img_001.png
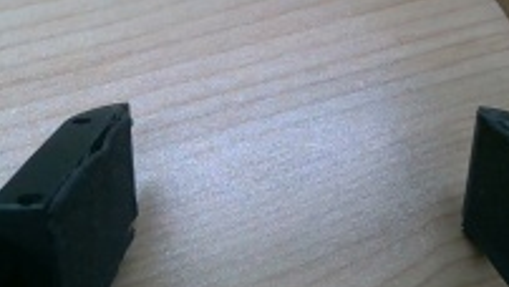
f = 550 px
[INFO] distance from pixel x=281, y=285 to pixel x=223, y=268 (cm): 1.1
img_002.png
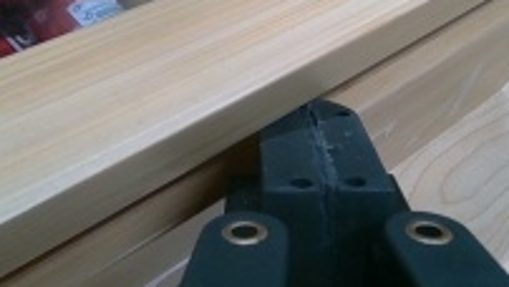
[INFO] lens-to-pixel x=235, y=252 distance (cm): 6.8
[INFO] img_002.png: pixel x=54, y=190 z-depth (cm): 6.3
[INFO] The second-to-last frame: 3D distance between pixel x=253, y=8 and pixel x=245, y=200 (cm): 4.8
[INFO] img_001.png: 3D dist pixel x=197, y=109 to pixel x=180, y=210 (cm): 2.3
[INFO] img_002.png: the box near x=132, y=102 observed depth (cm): 7.2
